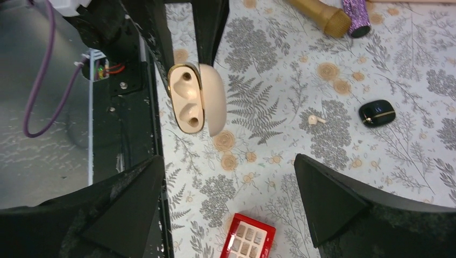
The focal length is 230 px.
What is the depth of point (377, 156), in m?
0.379
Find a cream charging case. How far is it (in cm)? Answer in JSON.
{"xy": [197, 88], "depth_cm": 16.8}
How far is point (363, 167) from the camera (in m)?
0.376
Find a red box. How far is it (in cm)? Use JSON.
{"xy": [250, 234], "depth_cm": 36.4}
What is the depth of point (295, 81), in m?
0.442
